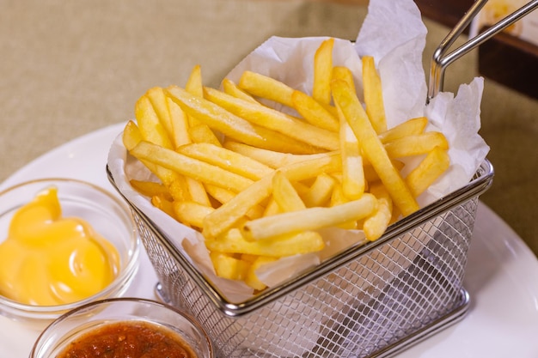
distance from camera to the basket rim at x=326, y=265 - 40.4 cm.
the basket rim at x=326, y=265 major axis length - 11.7 cm.
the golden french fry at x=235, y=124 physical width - 0.8 cm.
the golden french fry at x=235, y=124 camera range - 44.7 cm.
